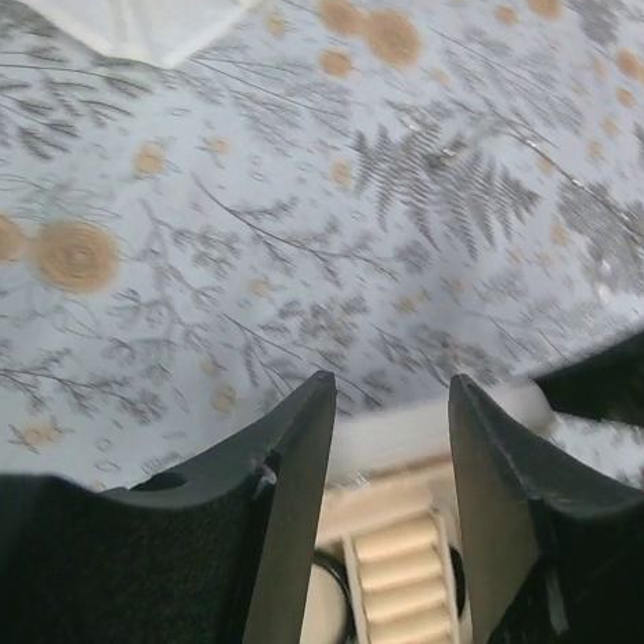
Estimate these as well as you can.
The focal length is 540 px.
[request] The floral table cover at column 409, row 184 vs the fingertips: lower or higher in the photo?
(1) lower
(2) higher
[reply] (2) higher
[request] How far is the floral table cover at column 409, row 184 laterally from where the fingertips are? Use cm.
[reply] right: 1.3 cm
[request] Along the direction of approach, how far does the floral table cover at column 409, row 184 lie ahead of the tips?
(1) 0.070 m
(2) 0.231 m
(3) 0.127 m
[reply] (2) 0.231 m
